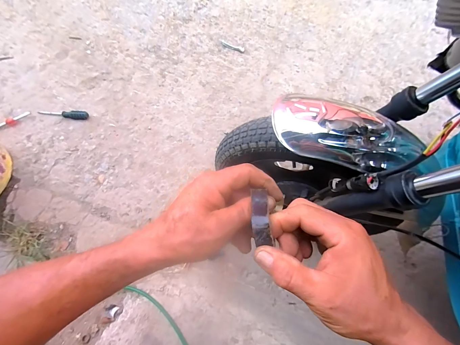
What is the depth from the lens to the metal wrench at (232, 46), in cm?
108.3
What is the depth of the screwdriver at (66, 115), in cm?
88.5
